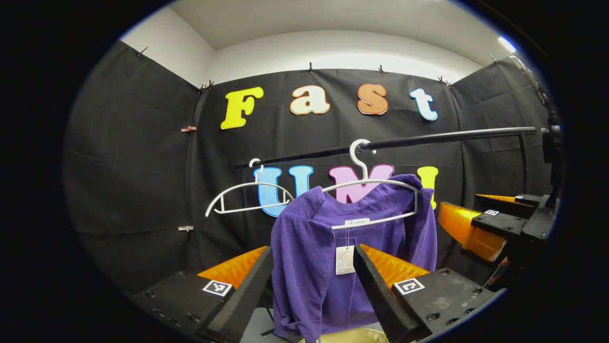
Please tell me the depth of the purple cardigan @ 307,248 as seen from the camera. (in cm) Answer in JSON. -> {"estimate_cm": 28.6}
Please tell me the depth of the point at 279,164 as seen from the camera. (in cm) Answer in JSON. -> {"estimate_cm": 91.2}
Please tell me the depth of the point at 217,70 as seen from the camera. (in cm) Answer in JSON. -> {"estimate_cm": 122.0}
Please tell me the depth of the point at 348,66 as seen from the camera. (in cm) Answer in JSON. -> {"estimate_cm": 106.5}
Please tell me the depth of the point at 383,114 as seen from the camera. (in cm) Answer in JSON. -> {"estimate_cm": 89.0}
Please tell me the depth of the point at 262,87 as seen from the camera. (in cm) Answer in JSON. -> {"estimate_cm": 100.6}
